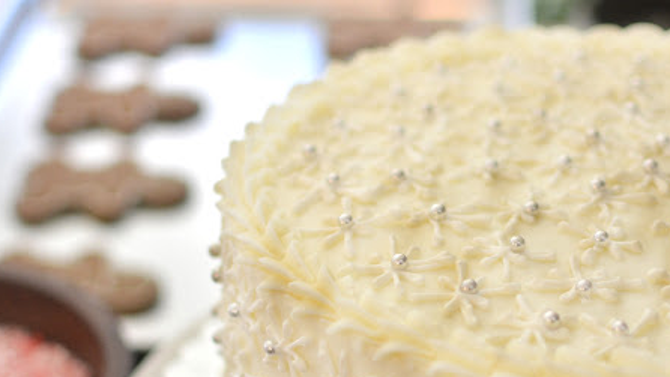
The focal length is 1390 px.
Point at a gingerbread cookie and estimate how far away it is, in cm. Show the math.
Location: (95, 191)
Edge pixels: (21, 194), (187, 188)
Span in pixels = sqrt((187 - 21)**2 + (194 - 188)**2) = 166 px
Actual span ~ 9.2 cm
Depth = focal length * actual span / span in pixels = 1390 * 9.2 / 166 = 77.0 cm
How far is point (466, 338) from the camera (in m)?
0.405
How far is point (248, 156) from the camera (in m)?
0.479
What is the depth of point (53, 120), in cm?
83.5
